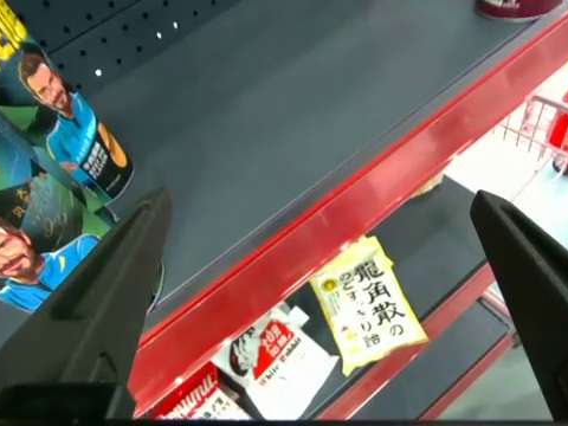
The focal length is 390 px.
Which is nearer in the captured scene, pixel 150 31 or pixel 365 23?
pixel 365 23

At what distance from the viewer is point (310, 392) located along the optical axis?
565 millimetres

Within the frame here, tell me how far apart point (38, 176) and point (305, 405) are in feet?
1.69

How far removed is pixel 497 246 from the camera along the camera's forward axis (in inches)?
4.26

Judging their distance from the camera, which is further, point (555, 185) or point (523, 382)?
point (555, 185)

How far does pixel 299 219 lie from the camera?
242 millimetres

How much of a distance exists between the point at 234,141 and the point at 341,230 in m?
0.11

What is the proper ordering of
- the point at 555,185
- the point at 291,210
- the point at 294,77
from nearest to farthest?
the point at 291,210 → the point at 294,77 → the point at 555,185

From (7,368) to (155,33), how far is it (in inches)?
17.18

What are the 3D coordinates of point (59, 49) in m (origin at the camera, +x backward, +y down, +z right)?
(-0.388, -0.161, -0.221)

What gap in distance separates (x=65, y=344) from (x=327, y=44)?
0.34 m

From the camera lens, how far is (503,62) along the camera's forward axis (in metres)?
0.27

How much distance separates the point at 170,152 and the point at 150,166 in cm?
2.0

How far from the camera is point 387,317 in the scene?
0.58m

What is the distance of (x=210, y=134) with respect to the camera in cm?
31.8

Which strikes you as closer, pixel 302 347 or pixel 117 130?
pixel 117 130

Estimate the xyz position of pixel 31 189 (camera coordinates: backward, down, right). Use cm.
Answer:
(-15.5, -0.9, -10.0)

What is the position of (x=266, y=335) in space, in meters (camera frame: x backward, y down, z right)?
(-0.597, 0.190, -0.027)

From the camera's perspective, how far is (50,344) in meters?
0.07

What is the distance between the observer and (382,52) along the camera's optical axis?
316 millimetres

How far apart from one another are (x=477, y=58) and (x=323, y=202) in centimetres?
15.9

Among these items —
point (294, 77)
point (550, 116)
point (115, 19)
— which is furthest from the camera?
point (550, 116)

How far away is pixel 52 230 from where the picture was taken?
6.46 inches
